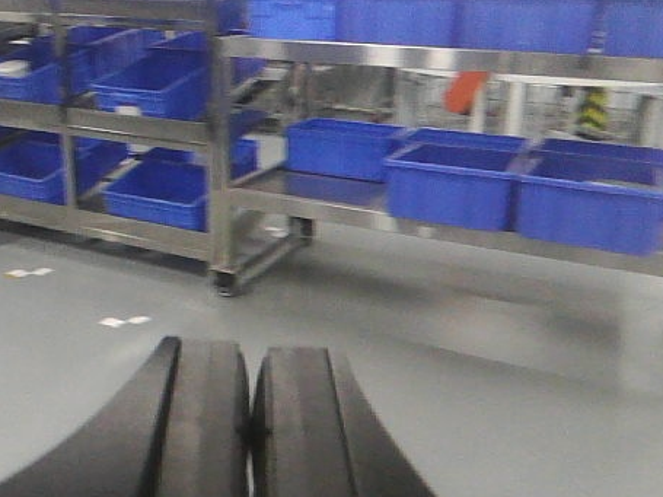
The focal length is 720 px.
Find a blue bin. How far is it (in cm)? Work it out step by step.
Location: (327, 146)
Endpoints: (341, 177), (348, 121)
Size in pixels = √((348 - 341)² + (177 - 121)²) = 56 px
Physical size ≈ 21.1 cm
Distance from the camera = focal length · physical size / size in pixels = 720 · 21.1 / 56 = 271.3 cm
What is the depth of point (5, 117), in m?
2.81
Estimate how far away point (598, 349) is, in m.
2.19
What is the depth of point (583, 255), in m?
2.05
